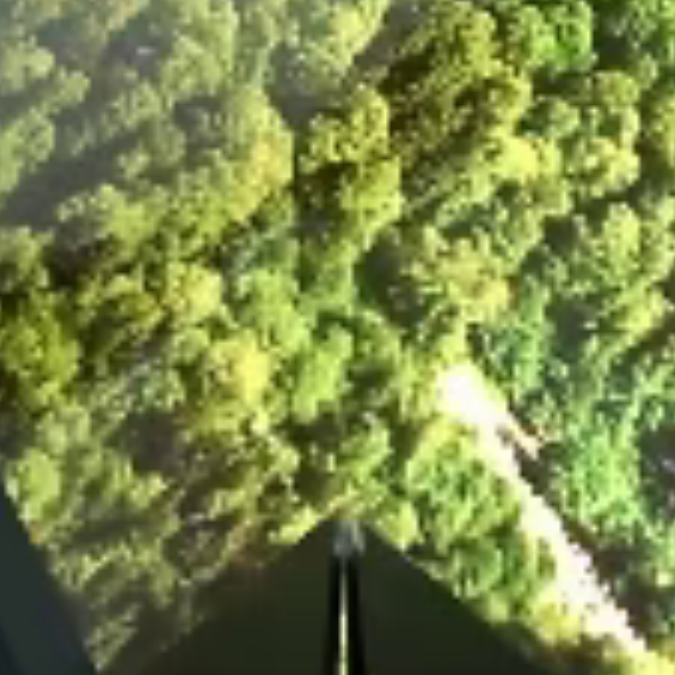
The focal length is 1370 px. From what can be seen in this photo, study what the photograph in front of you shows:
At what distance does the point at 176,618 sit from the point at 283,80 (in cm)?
19.1

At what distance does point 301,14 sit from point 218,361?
0.131 metres

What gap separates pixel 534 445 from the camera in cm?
43.1

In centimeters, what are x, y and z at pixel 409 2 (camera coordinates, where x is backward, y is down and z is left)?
(-48.8, -11.8, -2.5)

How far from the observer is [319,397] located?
0.449 metres

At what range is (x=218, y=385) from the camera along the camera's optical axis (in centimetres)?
45.9

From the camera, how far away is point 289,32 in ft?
1.619

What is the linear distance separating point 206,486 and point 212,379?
0.037 metres

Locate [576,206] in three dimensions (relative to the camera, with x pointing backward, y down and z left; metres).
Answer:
(-0.452, -0.043, -0.078)

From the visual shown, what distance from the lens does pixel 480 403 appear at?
437mm

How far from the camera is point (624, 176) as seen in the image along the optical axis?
0.451m

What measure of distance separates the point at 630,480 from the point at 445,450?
0.058 m

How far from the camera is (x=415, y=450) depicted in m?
0.438

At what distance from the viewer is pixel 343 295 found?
0.458 m

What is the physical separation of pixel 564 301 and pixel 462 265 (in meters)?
0.035

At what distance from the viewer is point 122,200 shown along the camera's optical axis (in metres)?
0.489

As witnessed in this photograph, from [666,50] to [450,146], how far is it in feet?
0.256

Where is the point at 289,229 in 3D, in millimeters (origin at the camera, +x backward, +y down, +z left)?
(-469, -37, 16)
